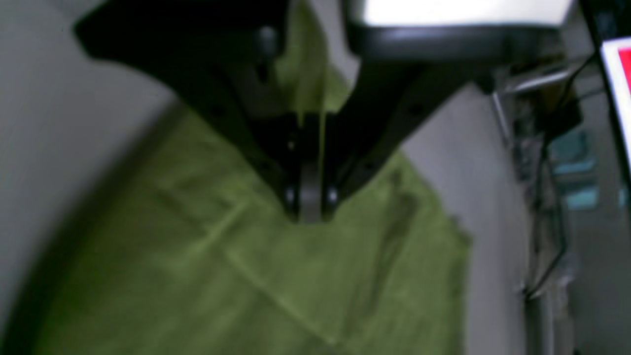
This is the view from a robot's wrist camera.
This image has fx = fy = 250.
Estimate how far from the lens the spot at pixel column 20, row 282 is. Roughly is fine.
0.06 m
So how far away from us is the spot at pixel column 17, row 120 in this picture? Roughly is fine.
0.06 m
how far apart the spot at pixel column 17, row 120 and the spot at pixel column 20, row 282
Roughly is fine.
0.04 m
